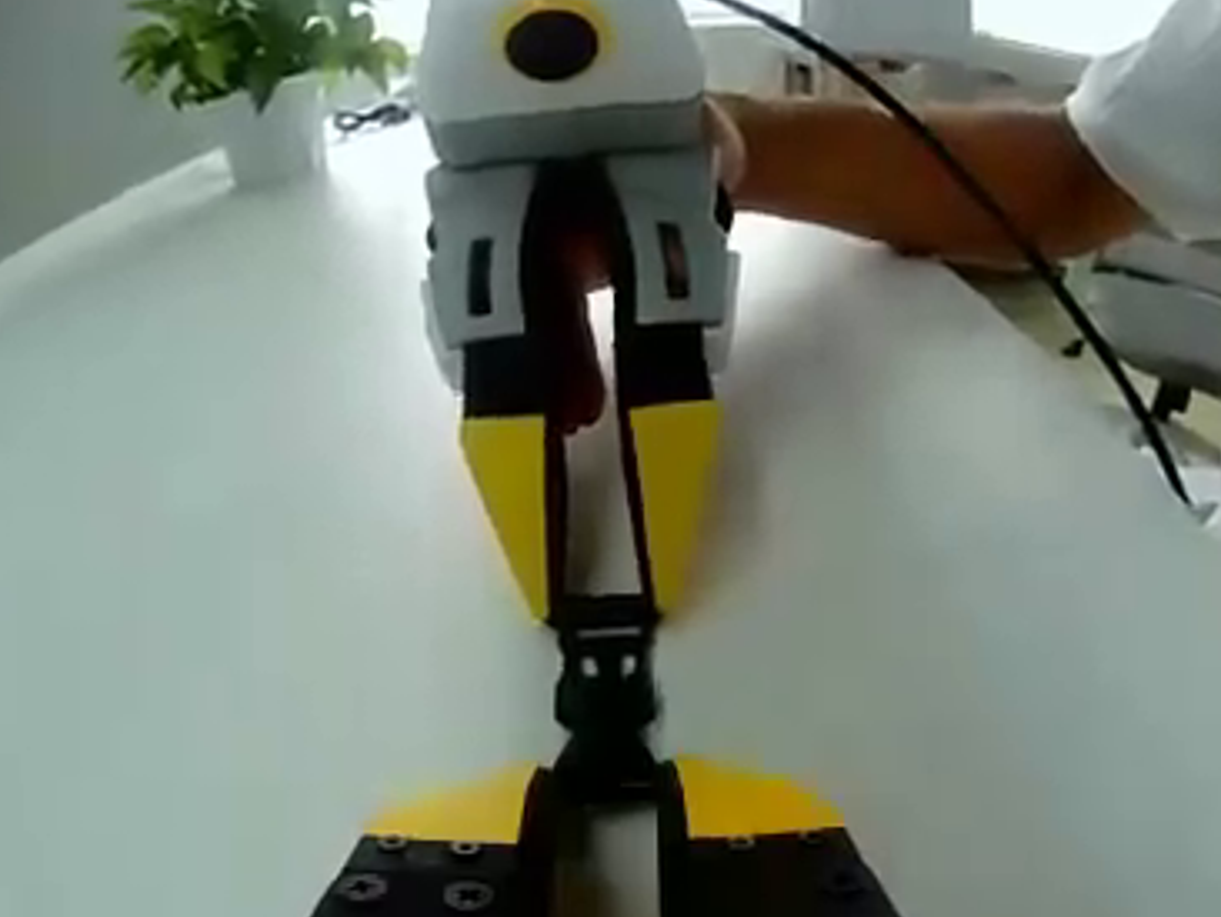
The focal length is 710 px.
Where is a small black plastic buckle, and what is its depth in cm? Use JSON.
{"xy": [605, 701], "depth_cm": 13.8}
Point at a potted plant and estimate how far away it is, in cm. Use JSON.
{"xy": [265, 18], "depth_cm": 65.2}
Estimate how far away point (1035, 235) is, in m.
0.288
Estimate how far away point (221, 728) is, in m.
0.143
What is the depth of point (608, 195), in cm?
19.7
